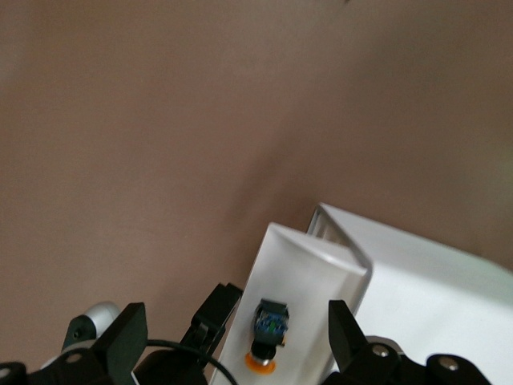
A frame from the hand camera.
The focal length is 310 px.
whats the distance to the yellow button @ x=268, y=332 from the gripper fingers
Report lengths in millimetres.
The yellow button @ x=268, y=332 sits 221 millimeters from the gripper's fingertips.
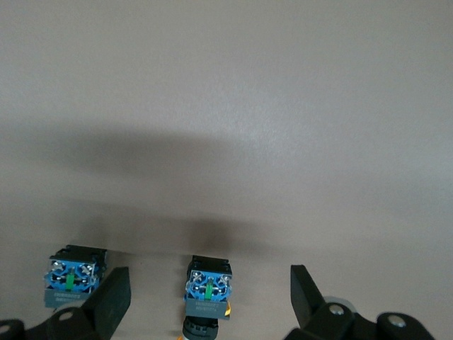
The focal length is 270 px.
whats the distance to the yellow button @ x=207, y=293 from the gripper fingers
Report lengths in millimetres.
The yellow button @ x=207, y=293 sits 64 millimeters from the gripper's fingertips.
